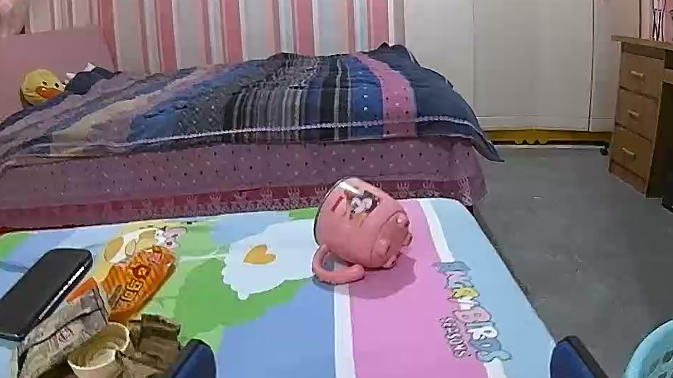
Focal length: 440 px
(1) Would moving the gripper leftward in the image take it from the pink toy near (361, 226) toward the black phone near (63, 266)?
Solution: yes
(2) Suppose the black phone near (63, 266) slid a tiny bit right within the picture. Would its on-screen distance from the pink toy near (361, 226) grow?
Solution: no
